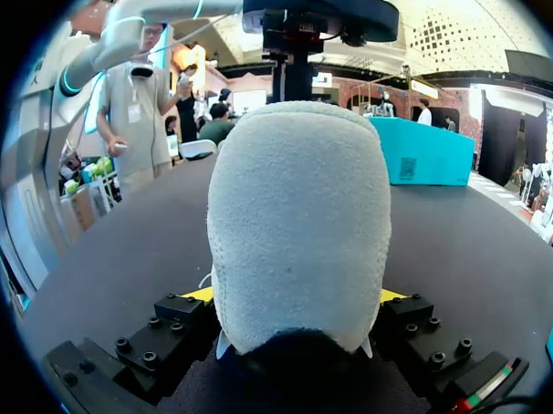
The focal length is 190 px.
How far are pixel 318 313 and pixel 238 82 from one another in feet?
23.739

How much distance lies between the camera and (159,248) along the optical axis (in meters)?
0.201

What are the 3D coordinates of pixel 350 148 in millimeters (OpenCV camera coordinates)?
(22, -18, 54)

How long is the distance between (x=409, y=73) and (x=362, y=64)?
5.533ft

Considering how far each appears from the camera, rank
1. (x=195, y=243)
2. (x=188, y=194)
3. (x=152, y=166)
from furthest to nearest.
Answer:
1. (x=152, y=166)
2. (x=188, y=194)
3. (x=195, y=243)

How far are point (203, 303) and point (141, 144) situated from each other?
0.968 metres

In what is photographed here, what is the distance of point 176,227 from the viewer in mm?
245

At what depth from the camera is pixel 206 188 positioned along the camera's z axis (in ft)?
1.291

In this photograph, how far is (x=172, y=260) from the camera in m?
0.181

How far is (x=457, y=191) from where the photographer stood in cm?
31.1

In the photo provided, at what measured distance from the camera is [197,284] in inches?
5.86

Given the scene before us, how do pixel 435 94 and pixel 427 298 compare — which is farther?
pixel 435 94

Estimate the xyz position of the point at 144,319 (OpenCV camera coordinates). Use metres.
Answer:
(-0.111, 0.089, 0.109)

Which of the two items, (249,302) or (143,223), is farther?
(143,223)

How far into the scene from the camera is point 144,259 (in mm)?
182

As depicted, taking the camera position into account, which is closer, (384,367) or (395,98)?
(384,367)

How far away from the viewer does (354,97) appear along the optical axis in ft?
17.999

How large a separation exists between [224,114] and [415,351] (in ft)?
7.432

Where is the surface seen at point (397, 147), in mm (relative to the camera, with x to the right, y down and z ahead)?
(236, -123, 314)

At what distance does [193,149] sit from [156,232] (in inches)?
64.43

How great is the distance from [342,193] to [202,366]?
0.125 meters

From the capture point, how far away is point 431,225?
0.200 metres

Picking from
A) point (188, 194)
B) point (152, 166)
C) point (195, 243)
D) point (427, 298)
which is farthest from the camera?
point (152, 166)
